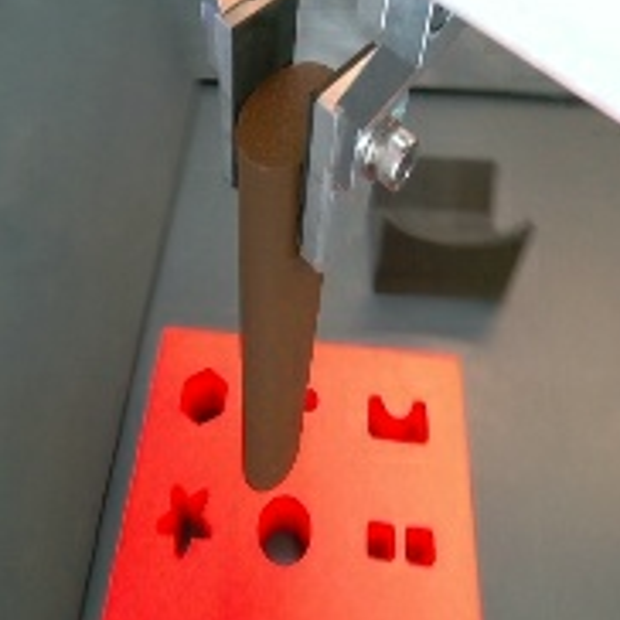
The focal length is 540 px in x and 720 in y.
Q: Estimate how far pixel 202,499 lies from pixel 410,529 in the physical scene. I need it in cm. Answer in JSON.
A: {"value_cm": 14.0}
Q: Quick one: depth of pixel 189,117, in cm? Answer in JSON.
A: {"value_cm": 60.0}
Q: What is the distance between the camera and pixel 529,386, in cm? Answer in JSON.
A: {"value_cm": 46.4}
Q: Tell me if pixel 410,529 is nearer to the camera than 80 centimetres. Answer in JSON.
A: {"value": true}
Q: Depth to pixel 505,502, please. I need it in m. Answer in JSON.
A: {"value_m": 0.418}
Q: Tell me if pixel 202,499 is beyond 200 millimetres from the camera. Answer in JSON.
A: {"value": true}
